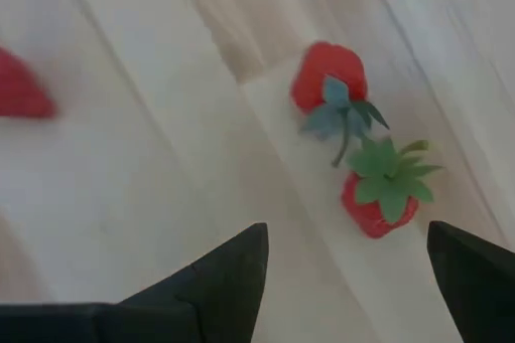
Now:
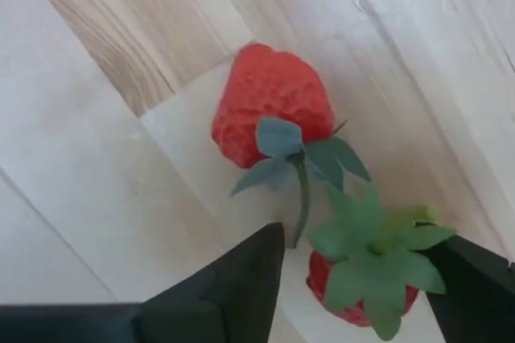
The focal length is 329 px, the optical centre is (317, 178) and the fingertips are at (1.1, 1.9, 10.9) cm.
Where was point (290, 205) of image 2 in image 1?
[335, 148]
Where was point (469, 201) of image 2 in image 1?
[460, 164]
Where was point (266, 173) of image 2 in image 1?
[322, 121]
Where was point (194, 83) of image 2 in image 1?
[276, 67]
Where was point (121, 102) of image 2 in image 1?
[229, 75]
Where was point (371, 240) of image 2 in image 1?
[386, 172]
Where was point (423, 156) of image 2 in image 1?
[429, 128]
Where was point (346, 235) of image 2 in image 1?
[370, 163]
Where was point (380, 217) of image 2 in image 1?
[395, 157]
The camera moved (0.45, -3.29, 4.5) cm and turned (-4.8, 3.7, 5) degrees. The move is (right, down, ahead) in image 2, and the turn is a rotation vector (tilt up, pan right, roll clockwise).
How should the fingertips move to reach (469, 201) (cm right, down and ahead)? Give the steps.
Match in image 1: (460, 164)
Lens distortion: small
With the camera's turn undone = (460, 164) rotated by (4.8, -3.7, -5) degrees = (434, 126)
Shift in y = 126 − 201 = -75 px
Pixels from centre = 126 − 178 = -52 px
Depth = (focal length × move down − pixels from centre × move ahead) / shift = (329 × (-3.29) − (-52) × 4.5) / (-75) = (-1082.41 − (-234)) / (-75) = -848.41 / (-75) = 11.3 cm
Right of the camera = (x − centre x) × depth / focal length = (469 − 317) × 11.3 / 329 = 5.2 cm
Down from the camera = (y − centre y) × depth / focal length = (201 − 178) × 11.3 / 329 = 0.8 cm
Offset = (right, down, depth) − fingertips = (5.2, 0.8, 11.3) − (1.1, 1.9, 10.9) = (4.1, -1.1, 0.4) cm
Between the fingers? maybe
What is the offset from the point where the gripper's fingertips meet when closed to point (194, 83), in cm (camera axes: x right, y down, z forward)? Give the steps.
Match in image 1: (276, 67)
Lens distortion: small
With the camera's turn undone = (276, 67) rotated by (4.8, -3.7, -5) degrees = (241, 39)
Shift in x = 241 − 194 = 47 px
Pixels from centre = 241 − 317 = -76 px
Depth = (focal length × move right − pixels from centre × move ahead) / shift = (329 × 0.45 − (-76) × 4.5) / 47 = (148.05 − (-342)) / 47 = 490.05 / 47 = 10.4 cm
Right of the camera = (x − centre x) × depth / focal length = (194 − 317) × 10.4 / 329 = -3.9 cm
Down from the camera = (y − centre y) × depth / focal length = (83 − 178) × 10.4 / 329 = -3.0 cm
Offset = (right, down, depth) − fingertips = (-3.9, -3.0, 10.4) − (1.1, 1.9, 10.9) = (-5.0, -4.9, -0.5) cm
Between the fingers? no
